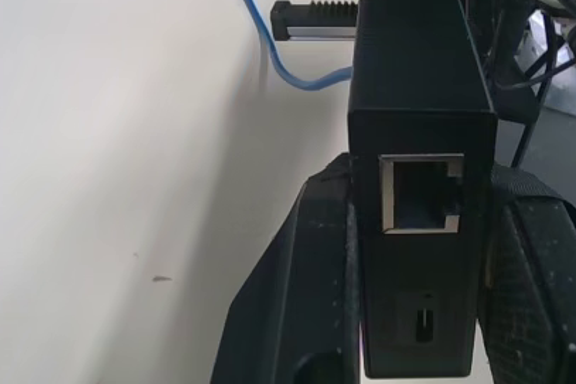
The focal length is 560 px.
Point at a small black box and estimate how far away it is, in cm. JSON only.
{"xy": [423, 122], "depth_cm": 7.5}
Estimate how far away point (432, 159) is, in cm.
7.7
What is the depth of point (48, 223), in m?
0.208
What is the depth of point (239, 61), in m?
0.345
